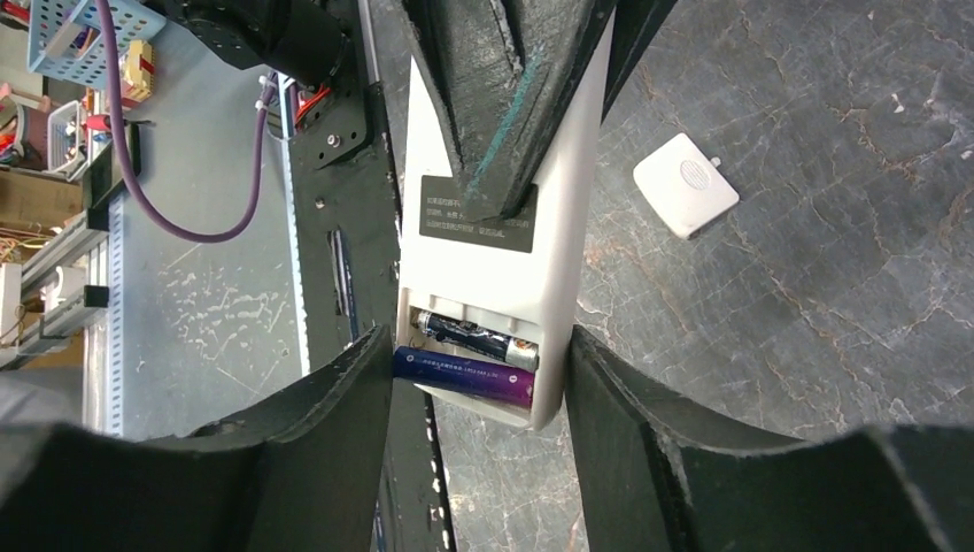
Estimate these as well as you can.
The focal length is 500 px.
Determine the left-right offset of the purple-blue battery from the fingertips. Reply in plain English.
Answer:
The lateral offset of the purple-blue battery from the gripper fingertips is 0.3 cm right.
So how far away from us is the purple-blue battery in this picture? Reply in plain English.
Answer:
Seen from the camera, the purple-blue battery lies at a depth of 13.6 cm.
